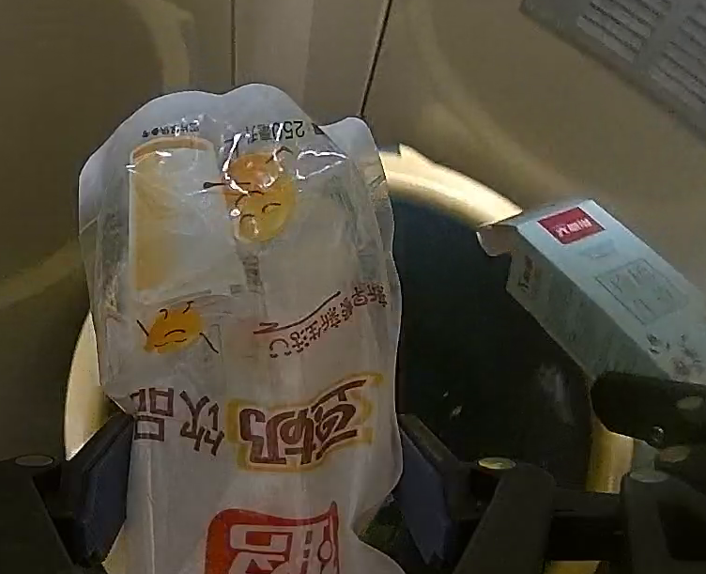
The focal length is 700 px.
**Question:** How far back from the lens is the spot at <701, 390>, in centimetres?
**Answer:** 16.8

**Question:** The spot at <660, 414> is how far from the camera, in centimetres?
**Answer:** 17.3

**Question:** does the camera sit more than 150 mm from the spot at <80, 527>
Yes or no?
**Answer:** No.

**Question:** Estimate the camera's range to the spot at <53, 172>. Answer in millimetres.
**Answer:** 255

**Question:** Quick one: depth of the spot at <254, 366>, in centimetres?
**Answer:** 14.7

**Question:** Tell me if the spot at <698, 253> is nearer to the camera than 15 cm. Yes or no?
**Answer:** No.

